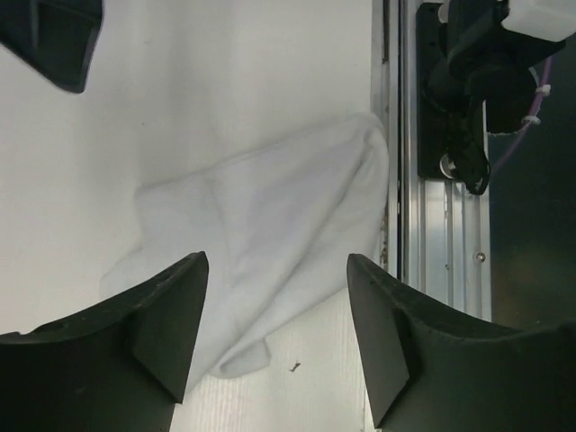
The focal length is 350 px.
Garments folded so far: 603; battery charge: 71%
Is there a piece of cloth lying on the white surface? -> Yes, there is.
is the camera less than 0.84 m away from the spot at pixel (x=261, y=243) -> yep
Say which is more distant from the camera: pixel (x=509, y=163) or pixel (x=95, y=310). -> pixel (x=509, y=163)
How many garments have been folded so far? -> So far, 603 garments have been folded.
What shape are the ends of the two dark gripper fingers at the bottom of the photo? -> Angular and tapered
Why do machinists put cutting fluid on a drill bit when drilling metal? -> It cools and lubricates the bit, which helps it cut cleanly and last longer.
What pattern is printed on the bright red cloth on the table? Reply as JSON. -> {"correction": "The cloth is not bright red; it is white or pale grey, and no printed pattern is visible."}
